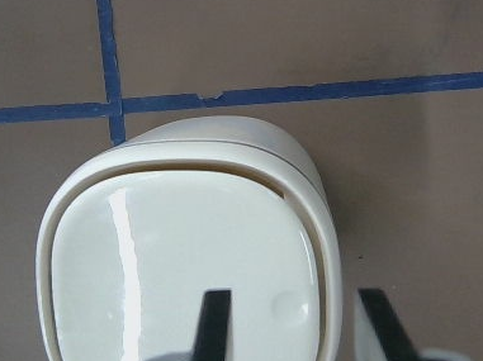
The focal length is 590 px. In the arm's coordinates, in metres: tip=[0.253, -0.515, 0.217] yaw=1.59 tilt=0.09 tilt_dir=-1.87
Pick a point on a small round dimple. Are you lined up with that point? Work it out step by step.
Small round dimple: pixel (290, 308)
Going straight down, the gripper lands at: (298, 245)
Error right in the image ≈ -0.003 m
Error up in the image ≈ -0.026 m
Image right, in the arm's axes = (cos(yaw), sin(yaw)) = (cos(1.59), sin(1.59)) = (-0.019, 1.000)
Image up, in the arm's axes = (-sin(yaw), cos(yaw)) = (-1.000, -0.019)
Move = error right × image right + error up × image up = -0.003 × (-0.019, 1.000) + (-0.026) × (-1.000, -0.019) = (0.026, -0.003) m
Target = tip + move = (0.253, -0.515) + (0.026, -0.003) = (0.279, -0.518) m
Length of the move = √(0.026² + (-0.003)²) = 0.026 m
Lined up (within 0.02 m)? 0.026 ≥ 0.02, so no
